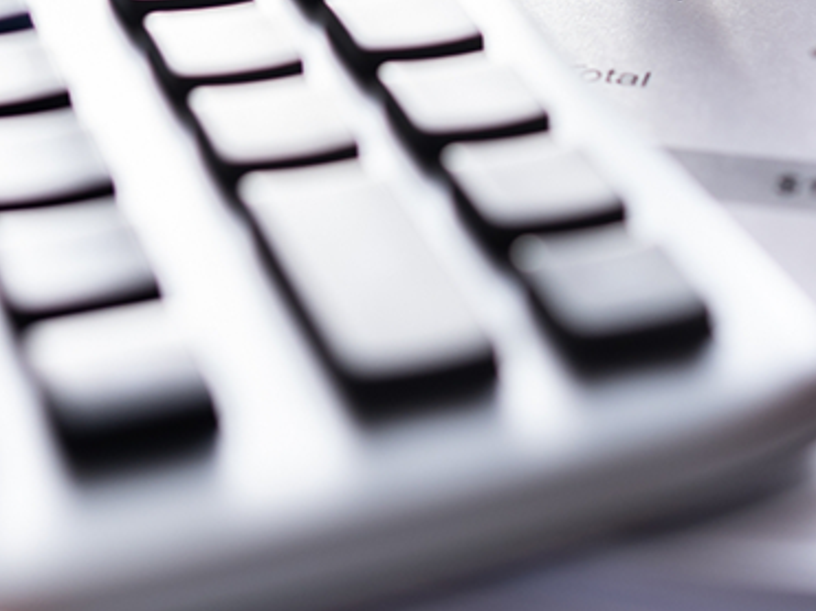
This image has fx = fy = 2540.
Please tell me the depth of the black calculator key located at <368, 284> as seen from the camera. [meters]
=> Around 0.216 meters.
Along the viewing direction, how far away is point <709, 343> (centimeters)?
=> Around 21.5 centimeters.
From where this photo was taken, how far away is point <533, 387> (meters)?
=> Around 0.211 meters.
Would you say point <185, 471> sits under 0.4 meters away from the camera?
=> Yep.
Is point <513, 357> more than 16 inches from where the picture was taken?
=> Nope.
